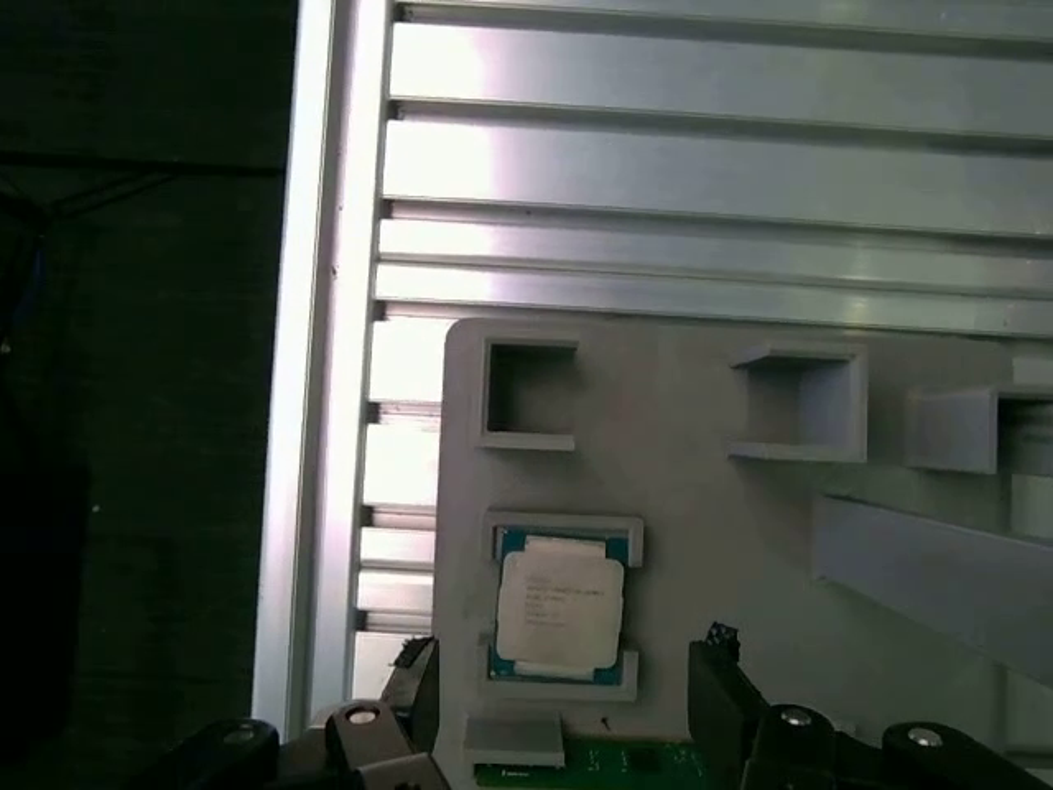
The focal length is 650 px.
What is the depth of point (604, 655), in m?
0.23
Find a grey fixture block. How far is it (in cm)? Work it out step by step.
Position in the image: (978, 428)
Edges: (978, 387), (978, 473)
Size in pixels = 473 - 387 = 86 px
Physical size ≈ 2.8 cm
Depth = focal length * physical size / size in pixels = 650 * 2.8 / 86 = 21.2 cm
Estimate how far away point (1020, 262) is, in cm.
25.4
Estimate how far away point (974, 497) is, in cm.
24.6
